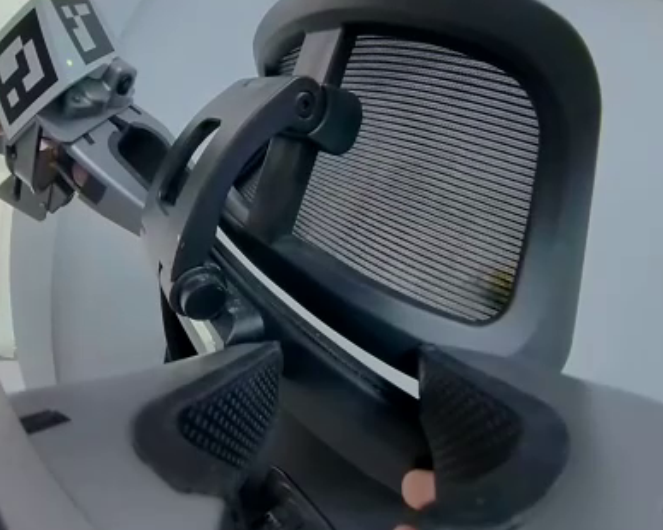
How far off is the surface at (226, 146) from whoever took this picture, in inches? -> The camera is 3.6 in from the surface at (226, 146).
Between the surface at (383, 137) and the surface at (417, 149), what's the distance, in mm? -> Looks like 17 mm.
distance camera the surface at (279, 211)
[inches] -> The surface at (279, 211) sits about 4.7 in away.
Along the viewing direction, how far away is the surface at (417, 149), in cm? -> Roughly 10.2 cm.
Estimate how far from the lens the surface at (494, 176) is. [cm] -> Roughly 9.3 cm.
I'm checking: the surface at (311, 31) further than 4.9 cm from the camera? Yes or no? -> yes
